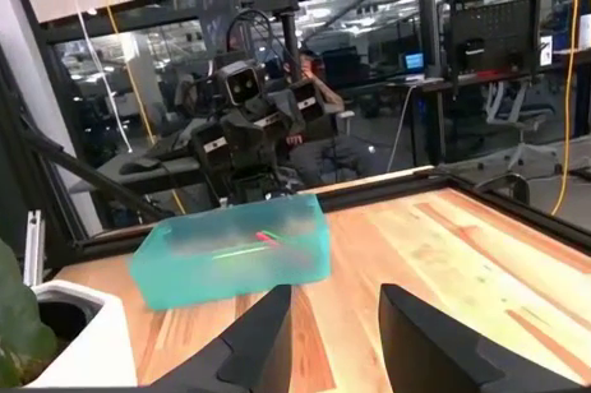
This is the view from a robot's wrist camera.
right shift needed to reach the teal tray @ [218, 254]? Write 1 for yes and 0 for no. 0
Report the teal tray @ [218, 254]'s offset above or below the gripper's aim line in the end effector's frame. 5.9 in down.
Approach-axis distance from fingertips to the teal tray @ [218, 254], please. Approximately 14.3 in.
